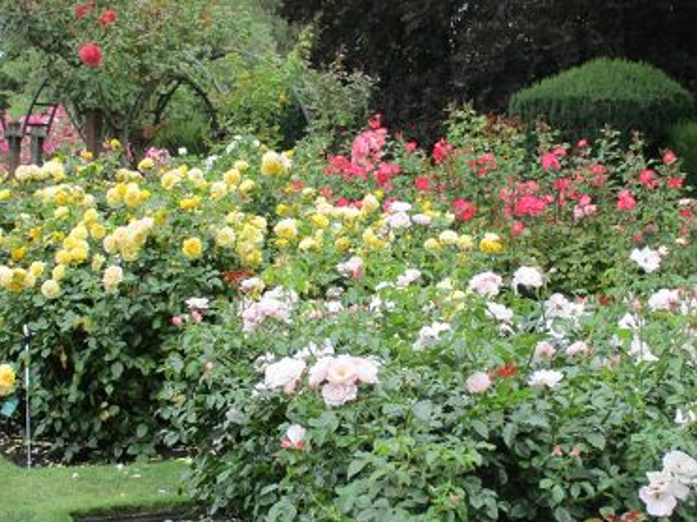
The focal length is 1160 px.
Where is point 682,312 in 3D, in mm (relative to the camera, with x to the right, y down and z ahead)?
(1016, 157, 3525)

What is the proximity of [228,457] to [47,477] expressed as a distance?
1503 millimetres

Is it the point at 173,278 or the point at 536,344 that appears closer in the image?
the point at 536,344

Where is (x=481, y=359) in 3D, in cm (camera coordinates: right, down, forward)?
(34, 25, 295)

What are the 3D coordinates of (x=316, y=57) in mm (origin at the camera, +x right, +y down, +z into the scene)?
(-519, -3311, 18761)

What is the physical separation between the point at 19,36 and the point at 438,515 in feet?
30.9

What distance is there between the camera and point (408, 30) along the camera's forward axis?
1668 cm

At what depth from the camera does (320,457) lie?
9.62 ft

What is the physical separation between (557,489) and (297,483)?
2.40ft

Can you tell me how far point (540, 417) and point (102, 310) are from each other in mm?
2625

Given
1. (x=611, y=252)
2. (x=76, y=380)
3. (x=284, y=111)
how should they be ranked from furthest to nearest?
(x=284, y=111)
(x=611, y=252)
(x=76, y=380)

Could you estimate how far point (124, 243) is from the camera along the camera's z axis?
4.90 meters

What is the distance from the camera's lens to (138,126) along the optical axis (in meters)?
12.3

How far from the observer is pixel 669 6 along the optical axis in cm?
1446

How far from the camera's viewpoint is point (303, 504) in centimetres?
312

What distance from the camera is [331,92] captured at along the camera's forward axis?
1200cm

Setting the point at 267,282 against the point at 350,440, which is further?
the point at 267,282

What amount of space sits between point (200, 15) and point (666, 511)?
9.51 meters

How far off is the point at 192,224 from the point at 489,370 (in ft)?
8.57

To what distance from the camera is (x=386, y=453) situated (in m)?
2.65

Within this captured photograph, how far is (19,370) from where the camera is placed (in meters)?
5.26

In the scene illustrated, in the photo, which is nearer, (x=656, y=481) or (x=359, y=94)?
(x=656, y=481)

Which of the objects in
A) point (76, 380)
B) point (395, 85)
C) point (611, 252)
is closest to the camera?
point (76, 380)
